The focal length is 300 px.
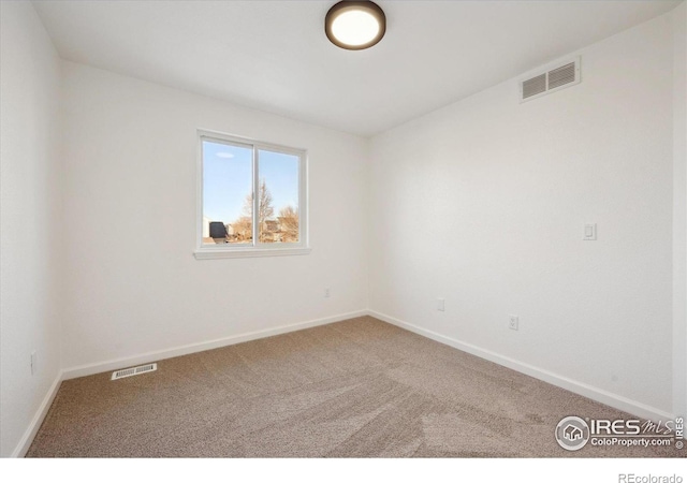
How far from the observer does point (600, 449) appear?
5.37ft

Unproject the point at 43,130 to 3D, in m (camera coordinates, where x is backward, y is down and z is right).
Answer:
(-2.02, -0.75, -2.04)

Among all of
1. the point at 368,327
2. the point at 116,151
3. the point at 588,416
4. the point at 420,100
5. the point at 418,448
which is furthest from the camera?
the point at 368,327

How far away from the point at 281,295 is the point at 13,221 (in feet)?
7.57

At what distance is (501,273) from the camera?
2.72 m

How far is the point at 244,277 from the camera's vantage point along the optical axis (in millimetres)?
3250

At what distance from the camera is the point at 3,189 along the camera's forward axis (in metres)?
1.52

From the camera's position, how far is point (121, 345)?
260 cm

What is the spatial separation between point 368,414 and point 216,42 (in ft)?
9.22

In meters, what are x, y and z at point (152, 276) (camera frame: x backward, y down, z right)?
(-2.74, 0.32, -1.75)

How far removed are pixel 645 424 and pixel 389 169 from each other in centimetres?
322

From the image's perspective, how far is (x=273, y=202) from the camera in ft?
11.8

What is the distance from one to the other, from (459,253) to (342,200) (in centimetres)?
170

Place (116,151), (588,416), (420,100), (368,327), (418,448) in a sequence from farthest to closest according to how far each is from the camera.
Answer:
(368,327)
(420,100)
(116,151)
(588,416)
(418,448)

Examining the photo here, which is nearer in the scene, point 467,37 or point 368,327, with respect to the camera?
point 467,37

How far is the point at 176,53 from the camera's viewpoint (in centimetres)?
229

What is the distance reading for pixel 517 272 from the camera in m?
2.60

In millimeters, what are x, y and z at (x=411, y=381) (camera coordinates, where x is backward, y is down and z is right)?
(-2393, 1128, 549)

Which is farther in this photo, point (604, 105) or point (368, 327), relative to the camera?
point (368, 327)

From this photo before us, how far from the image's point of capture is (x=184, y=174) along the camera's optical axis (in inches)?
113

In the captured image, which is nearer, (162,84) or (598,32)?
(598,32)

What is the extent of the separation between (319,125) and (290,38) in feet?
5.41

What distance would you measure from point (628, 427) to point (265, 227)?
345 centimetres
